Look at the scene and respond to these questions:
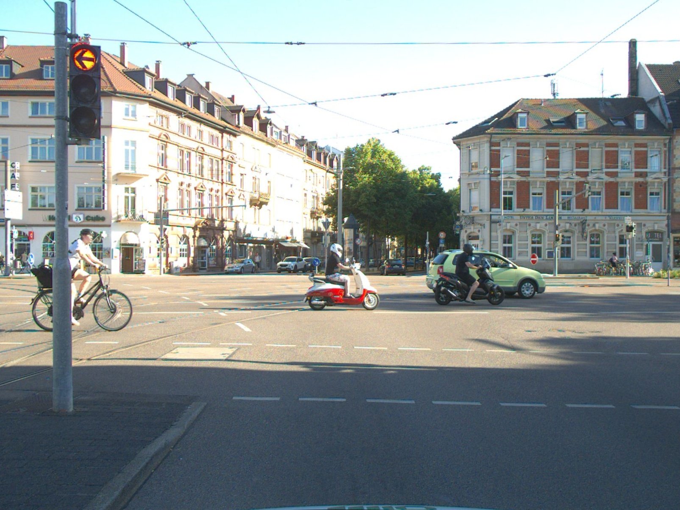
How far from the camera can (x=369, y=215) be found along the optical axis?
6864 cm

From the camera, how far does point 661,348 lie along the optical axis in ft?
36.9

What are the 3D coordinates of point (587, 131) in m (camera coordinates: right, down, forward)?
(20.81, -9.86, 57.54)

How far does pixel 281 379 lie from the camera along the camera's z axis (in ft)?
26.5

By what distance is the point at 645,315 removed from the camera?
653 inches

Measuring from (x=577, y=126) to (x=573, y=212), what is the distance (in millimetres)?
7094

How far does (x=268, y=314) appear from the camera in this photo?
15.7 metres

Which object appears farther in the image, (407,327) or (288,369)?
(407,327)

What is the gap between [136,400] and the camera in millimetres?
6696

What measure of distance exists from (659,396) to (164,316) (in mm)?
10649

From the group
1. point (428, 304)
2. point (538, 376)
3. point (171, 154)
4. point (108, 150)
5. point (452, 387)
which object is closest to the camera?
point (452, 387)

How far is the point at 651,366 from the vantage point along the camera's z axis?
9.43m

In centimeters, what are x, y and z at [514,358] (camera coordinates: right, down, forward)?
(252, 143, 991)

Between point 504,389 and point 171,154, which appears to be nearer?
point 504,389

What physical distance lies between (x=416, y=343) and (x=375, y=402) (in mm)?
4373

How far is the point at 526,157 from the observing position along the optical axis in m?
57.7

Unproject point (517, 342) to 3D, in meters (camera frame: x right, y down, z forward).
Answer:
(3.06, 1.43, 11.81)

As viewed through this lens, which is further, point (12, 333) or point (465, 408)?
point (12, 333)

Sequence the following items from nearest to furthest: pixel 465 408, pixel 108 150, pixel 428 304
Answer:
pixel 465 408 → pixel 428 304 → pixel 108 150

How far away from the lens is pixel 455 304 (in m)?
19.3

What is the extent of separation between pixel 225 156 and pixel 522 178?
32190 mm

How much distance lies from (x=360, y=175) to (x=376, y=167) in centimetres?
211

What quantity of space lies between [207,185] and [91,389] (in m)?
64.5
